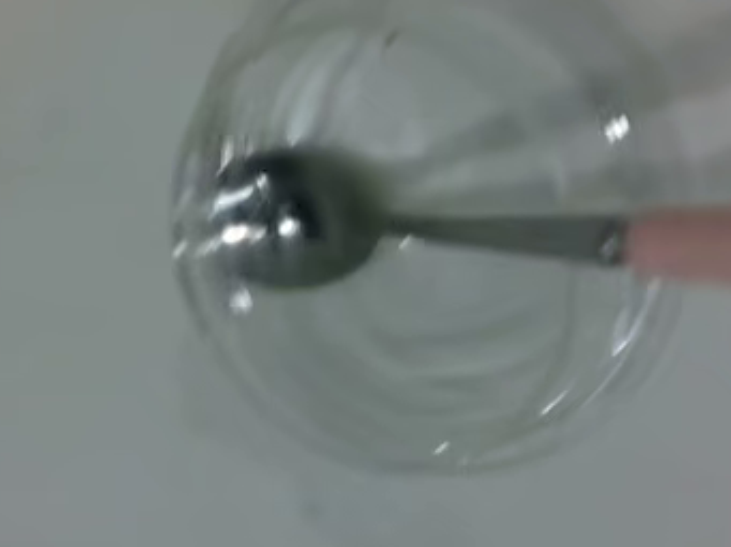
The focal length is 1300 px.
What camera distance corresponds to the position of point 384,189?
23.0 cm

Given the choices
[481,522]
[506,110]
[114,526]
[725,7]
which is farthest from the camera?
[114,526]

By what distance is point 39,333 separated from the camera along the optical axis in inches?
11.07

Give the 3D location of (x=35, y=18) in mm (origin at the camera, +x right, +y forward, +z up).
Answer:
(-65, 257, 51)

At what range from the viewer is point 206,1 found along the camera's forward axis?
23.7cm

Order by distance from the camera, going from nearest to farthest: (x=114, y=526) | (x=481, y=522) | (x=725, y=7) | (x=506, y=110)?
1. (x=725, y=7)
2. (x=506, y=110)
3. (x=481, y=522)
4. (x=114, y=526)

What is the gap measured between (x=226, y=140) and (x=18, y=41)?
52 mm

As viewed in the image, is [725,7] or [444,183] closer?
[725,7]

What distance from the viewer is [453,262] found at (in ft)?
0.749

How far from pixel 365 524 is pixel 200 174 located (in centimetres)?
7.5

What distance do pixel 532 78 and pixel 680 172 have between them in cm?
2.8

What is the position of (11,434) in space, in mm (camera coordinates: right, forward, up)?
(-81, 295, -37)

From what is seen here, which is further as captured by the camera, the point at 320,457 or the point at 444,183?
the point at 320,457

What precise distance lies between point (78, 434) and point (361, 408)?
74 millimetres

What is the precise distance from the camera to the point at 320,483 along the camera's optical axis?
0.838 feet

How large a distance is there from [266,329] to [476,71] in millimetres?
67

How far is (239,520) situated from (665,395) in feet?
0.317

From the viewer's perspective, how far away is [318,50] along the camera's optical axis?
0.752ft

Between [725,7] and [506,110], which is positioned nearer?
[725,7]

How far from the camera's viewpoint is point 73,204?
0.266m

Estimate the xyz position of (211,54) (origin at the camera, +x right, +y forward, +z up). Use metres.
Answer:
(-0.028, 0.240, 0.040)

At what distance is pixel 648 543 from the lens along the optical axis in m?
0.226

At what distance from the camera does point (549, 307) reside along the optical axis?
222 millimetres
